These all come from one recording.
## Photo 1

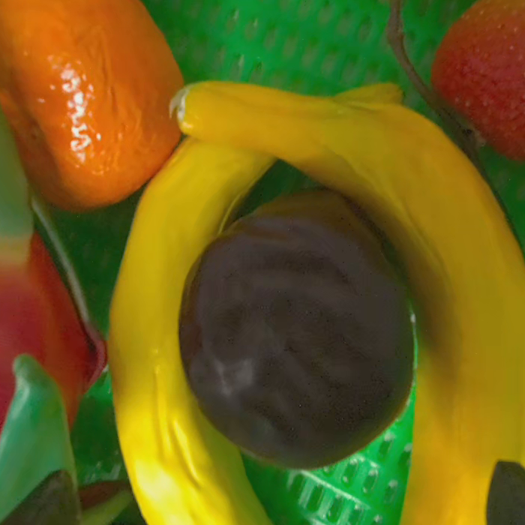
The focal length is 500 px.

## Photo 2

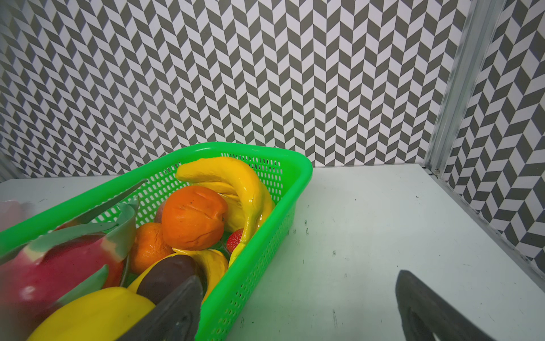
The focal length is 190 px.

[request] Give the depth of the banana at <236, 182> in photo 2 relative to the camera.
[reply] approximately 24.1 centimetres
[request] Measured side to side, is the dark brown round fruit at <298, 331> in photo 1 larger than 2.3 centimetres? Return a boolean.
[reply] true
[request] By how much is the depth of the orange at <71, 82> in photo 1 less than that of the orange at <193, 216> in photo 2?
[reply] 9.1 centimetres
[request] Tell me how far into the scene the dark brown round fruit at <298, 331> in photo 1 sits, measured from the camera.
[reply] approximately 10.5 centimetres
